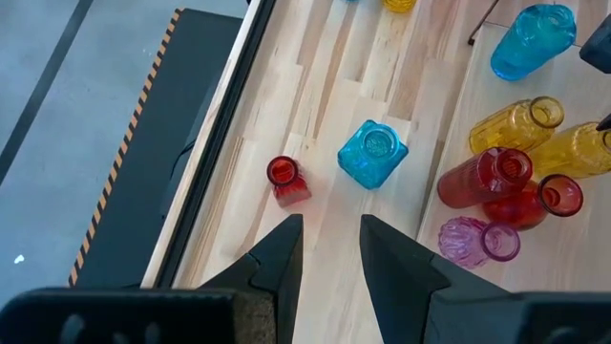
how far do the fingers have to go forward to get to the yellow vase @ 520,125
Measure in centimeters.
23.6

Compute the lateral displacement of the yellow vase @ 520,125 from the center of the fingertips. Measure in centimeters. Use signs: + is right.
22.1

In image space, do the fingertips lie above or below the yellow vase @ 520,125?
below

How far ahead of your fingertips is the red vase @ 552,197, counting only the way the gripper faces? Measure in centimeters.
18.8

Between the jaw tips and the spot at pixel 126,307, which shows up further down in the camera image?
the spot at pixel 126,307

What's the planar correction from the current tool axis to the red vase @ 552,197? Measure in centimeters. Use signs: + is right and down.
23.7, 7.2

